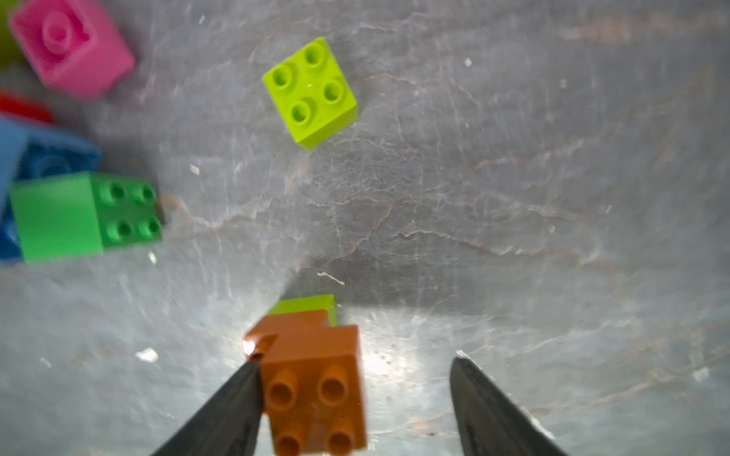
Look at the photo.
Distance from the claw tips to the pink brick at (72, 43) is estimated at 18.6 centimetres.
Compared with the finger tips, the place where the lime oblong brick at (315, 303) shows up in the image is higher.
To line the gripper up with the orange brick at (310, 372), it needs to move 1.5 centimetres to the left.
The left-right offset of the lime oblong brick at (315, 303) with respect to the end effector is 2.2 centimetres to the left.
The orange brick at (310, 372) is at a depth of 8.0 centimetres.
